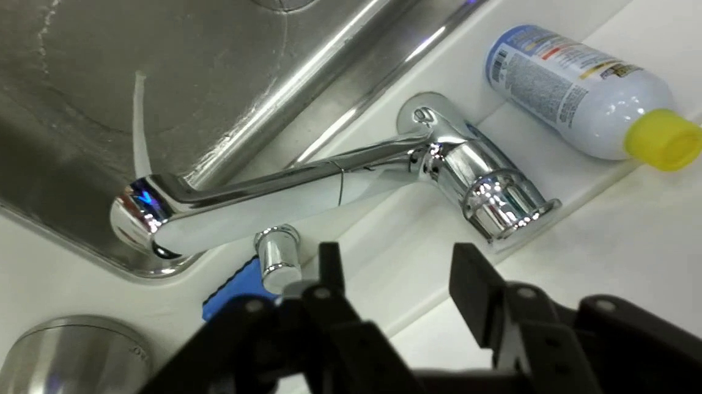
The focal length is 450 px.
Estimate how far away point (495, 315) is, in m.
0.132
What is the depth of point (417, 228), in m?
0.441
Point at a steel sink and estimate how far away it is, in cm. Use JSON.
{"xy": [200, 68], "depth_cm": 52.3}
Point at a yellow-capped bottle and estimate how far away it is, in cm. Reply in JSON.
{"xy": [580, 94], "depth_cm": 31.4}
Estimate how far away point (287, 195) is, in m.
0.311
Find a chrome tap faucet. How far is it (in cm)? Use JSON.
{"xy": [317, 189], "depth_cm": 32.3}
